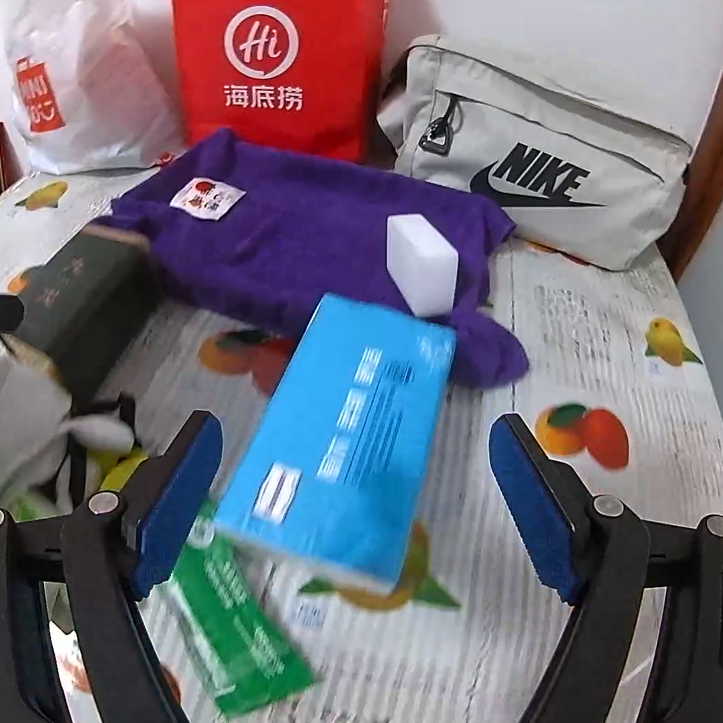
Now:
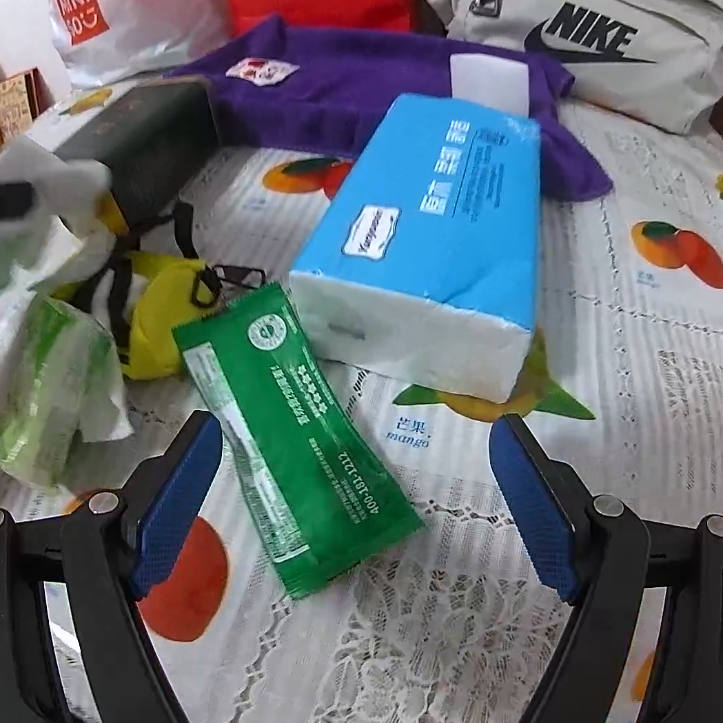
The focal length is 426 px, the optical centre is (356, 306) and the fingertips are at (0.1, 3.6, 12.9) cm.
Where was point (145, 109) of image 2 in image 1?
[88, 278]
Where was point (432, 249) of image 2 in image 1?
[322, 517]
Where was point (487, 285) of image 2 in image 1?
[363, 548]
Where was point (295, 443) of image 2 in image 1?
[223, 620]
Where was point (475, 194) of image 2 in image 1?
[368, 454]
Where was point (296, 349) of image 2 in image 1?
[222, 549]
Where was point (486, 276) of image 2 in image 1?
[364, 539]
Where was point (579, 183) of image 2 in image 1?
[492, 373]
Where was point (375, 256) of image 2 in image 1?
[277, 520]
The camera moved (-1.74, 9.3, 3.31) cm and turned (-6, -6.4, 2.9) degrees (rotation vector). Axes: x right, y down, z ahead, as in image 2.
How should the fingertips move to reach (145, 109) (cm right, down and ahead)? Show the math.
In image 1: (88, 278)
Lens distortion: too large to triangulate
Depth by eye ≈ 23.3 cm
Right of the camera ≈ -13.9 cm
Down from the camera ≈ -13.0 cm
Offset = (right, down, depth) - fingertips = (-13.9, -13.0, 23.3) - (0.1, 3.6, 12.9) = (-14.0, -16.6, 10.4) cm
Between the fingers? no
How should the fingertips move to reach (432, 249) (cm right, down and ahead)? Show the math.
In image 1: (322, 517)
Lens distortion: too large to triangulate
Depth by eye ≈ 14.5 cm
Right of the camera = (x - centre x) · depth / focal length = (432 - 356) · 14.5 / 426 = 2.6 cm
Down from the camera = (y - centre y) · depth / focal length = (249 - 306) · 14.5 / 426 = -1.9 cm
Offset = (right, down, depth) - fingertips = (2.6, -1.9, 14.5) - (0.1, 3.6, 12.9) = (2.5, -5.5, 1.6) cm
Between the fingers? no
